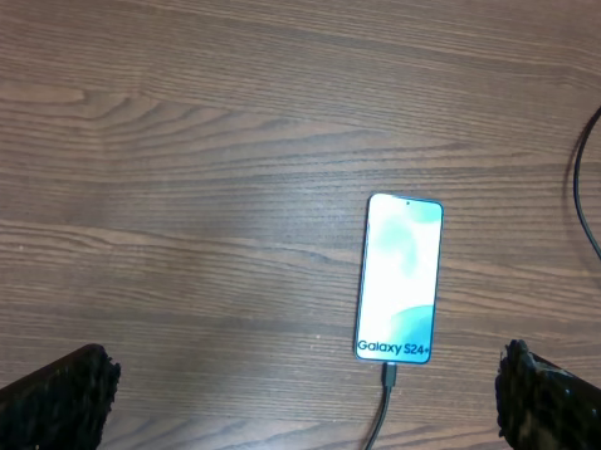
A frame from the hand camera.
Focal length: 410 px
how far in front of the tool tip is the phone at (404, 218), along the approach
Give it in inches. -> The phone at (404, 218): 11.5 inches.
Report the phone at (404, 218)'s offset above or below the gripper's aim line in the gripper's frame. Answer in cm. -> Move the gripper 9.8 centimetres down.
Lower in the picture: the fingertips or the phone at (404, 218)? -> The fingertips are lower in the picture.
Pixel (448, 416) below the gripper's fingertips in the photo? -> Yes.
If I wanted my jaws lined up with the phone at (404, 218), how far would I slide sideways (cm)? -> My estimate is 9.1 centimetres to the right.
